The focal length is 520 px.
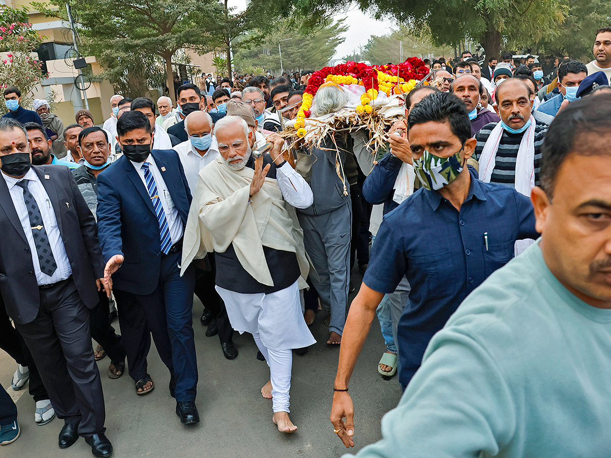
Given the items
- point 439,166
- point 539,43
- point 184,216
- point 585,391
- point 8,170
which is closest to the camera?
point 585,391

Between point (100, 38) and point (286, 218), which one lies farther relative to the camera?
point (100, 38)

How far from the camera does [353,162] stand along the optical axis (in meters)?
4.67

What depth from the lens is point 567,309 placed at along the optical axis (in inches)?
37.3

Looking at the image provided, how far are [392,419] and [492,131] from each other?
332 cm

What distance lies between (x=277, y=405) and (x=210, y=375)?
102 centimetres

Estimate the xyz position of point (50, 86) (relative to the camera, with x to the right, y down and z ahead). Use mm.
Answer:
(-12749, -7131, 25906)

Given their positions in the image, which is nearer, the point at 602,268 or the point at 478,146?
the point at 602,268

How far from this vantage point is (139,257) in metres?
3.78

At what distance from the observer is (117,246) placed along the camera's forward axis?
11.6 ft

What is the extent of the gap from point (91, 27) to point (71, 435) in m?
26.6

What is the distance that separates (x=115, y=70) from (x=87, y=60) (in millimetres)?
5268

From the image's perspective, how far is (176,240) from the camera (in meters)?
3.96

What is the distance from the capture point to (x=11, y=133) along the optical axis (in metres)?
3.42

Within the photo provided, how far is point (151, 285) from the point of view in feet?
12.5

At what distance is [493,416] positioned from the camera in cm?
88

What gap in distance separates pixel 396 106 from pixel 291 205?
1086 millimetres

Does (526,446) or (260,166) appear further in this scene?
(260,166)

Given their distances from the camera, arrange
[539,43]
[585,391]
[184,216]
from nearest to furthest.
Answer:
[585,391] → [184,216] → [539,43]

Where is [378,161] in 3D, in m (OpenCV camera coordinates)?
(0.51, -0.48, 3.65)

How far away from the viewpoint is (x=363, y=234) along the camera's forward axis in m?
6.03

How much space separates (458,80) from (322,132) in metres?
1.76

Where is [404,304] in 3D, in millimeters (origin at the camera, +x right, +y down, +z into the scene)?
(642, 490, 3361)
